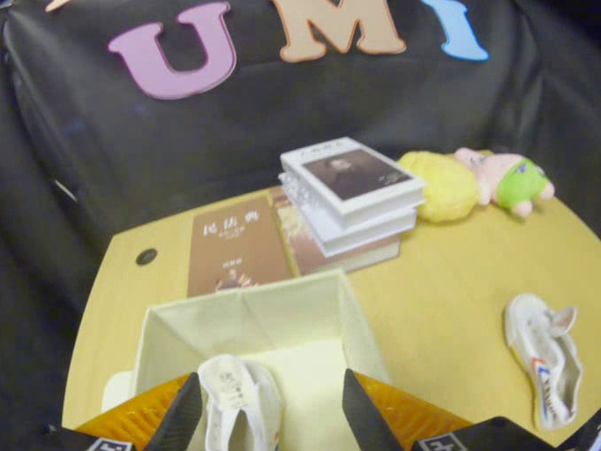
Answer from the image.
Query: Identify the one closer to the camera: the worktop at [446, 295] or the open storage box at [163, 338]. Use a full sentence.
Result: From the camera's viewpoint, the closer of the worktop at [446, 295] and the open storage box at [163, 338] is the open storage box.
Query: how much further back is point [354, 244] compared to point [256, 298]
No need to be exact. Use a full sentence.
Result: Point [354, 244] is farther from the camera than point [256, 298] by 8 inches.
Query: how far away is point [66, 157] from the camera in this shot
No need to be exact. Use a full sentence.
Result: Along the camera's viewing axis, point [66, 157] is 25 inches out.
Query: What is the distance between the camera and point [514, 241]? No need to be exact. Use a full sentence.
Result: Seen from the camera, point [514, 241] lies at a depth of 18 inches.
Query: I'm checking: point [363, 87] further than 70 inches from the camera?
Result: no
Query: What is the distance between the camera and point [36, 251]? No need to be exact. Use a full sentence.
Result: From where the picture was taken, point [36, 251] is about 23 inches away.
